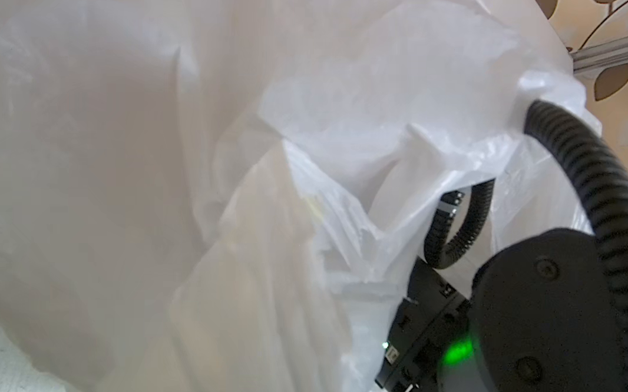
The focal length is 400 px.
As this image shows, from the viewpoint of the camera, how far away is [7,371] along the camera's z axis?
191 millimetres

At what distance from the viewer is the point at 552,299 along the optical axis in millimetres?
112

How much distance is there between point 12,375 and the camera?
191mm

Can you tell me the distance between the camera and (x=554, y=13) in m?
0.75

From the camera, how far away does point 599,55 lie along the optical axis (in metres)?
0.82
